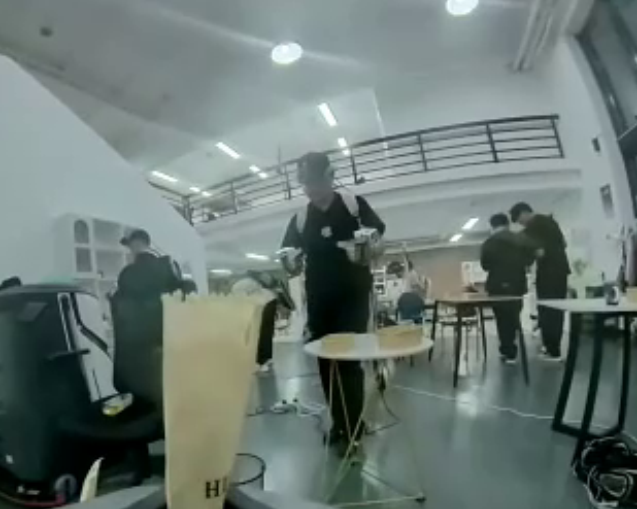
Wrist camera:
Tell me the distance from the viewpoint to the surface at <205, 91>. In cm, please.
624.4 cm.
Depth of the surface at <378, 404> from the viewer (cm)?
Depth: 232.8 cm.
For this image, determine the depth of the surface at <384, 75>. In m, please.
Roughly 6.595 m from the viewpoint.
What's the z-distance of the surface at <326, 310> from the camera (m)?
Maybe 1.765 m.
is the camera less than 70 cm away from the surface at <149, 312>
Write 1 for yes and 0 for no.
0
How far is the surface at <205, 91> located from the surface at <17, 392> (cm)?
Looks like 686.9 cm.
